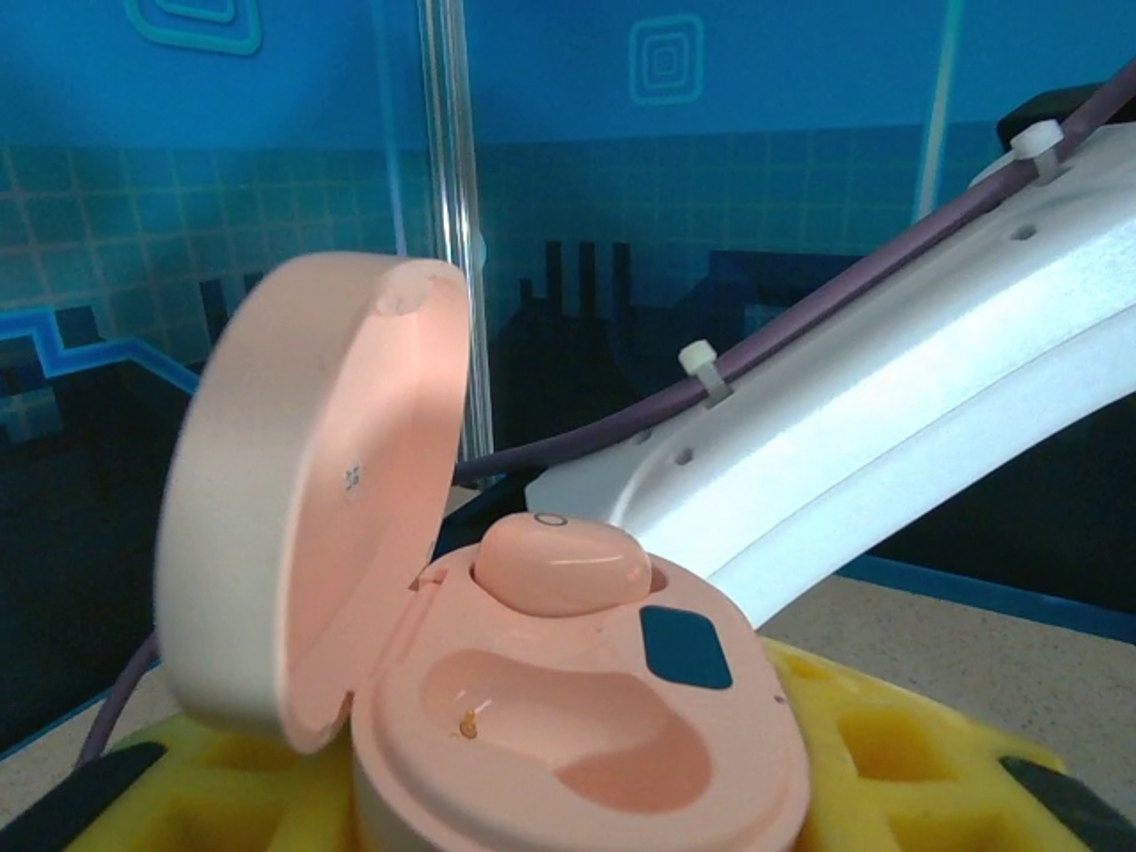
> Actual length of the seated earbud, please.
approximately 20 mm
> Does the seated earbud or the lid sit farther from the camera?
the seated earbud
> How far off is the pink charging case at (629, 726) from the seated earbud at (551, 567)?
approximately 20 mm
